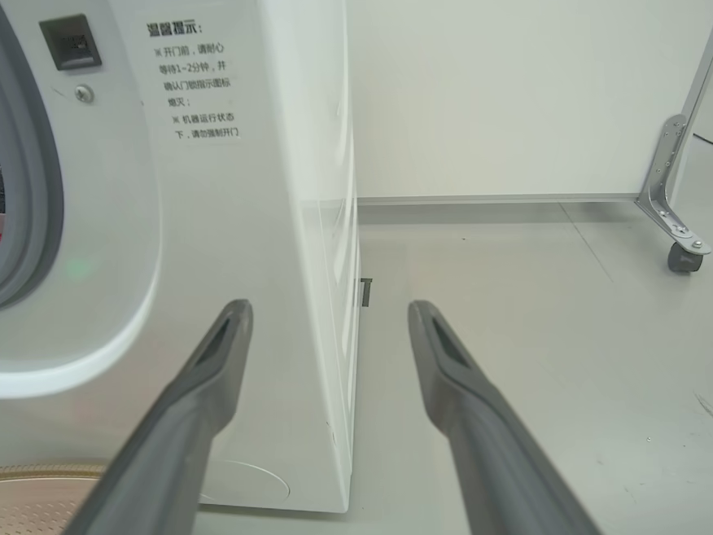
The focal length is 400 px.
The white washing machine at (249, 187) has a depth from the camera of 17.5 cm.
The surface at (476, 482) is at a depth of 6.7 cm.
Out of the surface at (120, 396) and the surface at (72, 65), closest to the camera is the surface at (72, 65).
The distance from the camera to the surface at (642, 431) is 50.0 cm.
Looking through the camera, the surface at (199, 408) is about 6.8 cm away.
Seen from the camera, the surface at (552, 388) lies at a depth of 55.2 cm.
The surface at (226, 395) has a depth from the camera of 7.7 cm.
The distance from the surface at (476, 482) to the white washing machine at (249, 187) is 14.5 cm.
